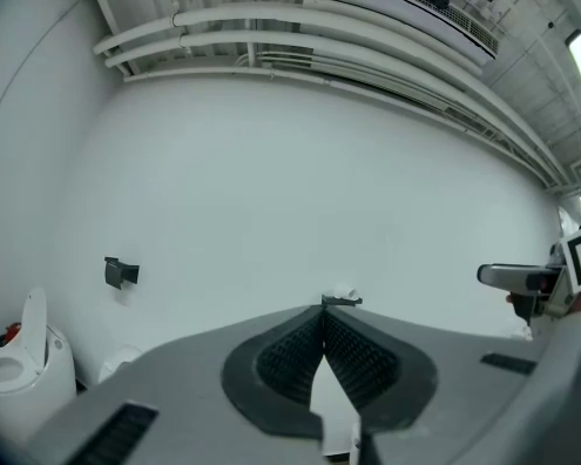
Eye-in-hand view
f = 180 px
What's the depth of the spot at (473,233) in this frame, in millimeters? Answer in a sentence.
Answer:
The spot at (473,233) has a depth from the camera of 847 millimeters.
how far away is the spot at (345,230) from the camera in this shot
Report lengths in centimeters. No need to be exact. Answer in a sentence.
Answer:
The spot at (345,230) has a depth from the camera of 84 centimeters.
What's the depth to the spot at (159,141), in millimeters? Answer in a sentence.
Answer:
Along the camera's viewing axis, the spot at (159,141) is 918 millimeters out.
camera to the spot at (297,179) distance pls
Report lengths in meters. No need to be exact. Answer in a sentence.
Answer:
In this image, the depth of the spot at (297,179) is roughly 0.88 meters.
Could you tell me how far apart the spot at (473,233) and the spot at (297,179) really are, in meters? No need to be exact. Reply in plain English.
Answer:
Straight-line distance, the spot at (473,233) to the spot at (297,179): 1.26 meters.
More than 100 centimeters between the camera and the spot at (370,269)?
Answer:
no
